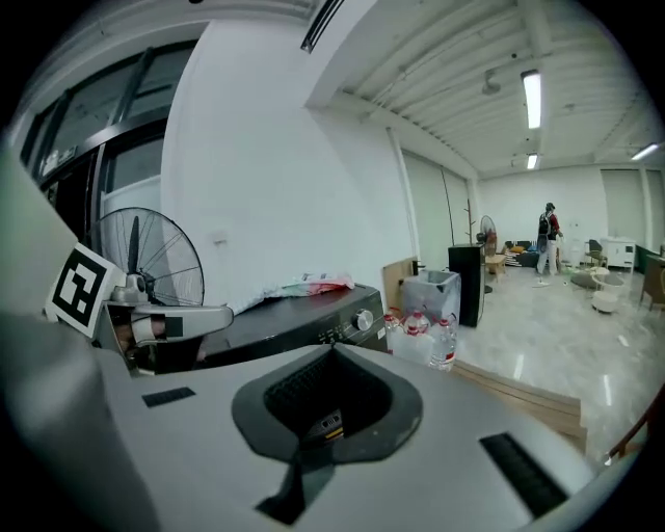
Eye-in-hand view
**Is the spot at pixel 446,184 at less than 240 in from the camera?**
Yes.

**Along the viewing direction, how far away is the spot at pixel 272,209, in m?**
1.02 m.

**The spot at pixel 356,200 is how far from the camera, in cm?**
134 cm.

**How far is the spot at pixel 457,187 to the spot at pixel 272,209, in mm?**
4001 mm.

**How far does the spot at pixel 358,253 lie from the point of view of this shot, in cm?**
136 cm.

